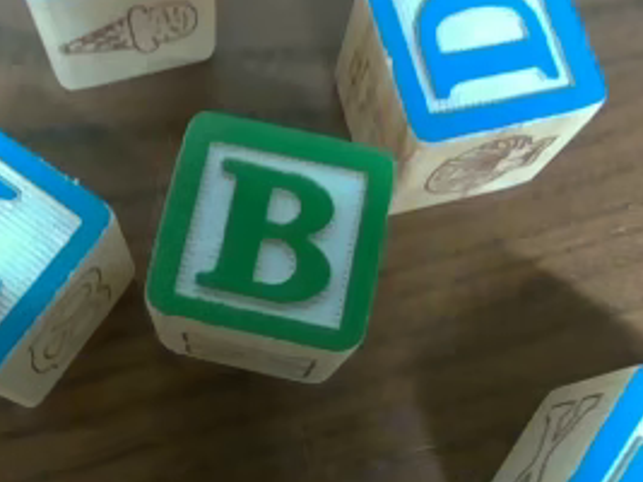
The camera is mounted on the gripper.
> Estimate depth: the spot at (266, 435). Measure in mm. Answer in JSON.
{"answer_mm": 128}
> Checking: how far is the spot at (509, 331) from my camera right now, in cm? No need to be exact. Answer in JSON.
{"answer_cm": 14}
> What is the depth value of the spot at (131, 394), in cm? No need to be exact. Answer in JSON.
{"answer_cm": 13}
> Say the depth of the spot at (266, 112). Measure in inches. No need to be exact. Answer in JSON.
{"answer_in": 6}
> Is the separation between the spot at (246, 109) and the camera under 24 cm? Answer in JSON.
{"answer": true}
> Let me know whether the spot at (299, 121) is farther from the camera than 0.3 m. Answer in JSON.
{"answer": false}
